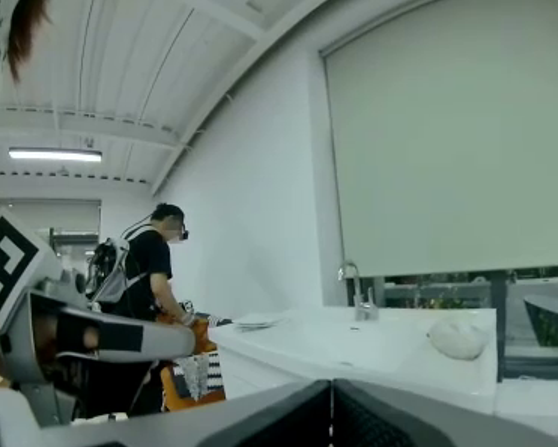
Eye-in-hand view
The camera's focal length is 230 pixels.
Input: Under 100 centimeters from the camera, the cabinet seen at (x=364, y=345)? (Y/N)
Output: Y
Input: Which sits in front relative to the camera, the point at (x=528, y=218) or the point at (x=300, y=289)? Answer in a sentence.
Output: The point at (x=528, y=218) is nearer.
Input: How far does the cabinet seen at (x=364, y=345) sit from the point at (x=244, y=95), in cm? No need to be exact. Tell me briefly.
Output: About 214 centimeters, straight-line.
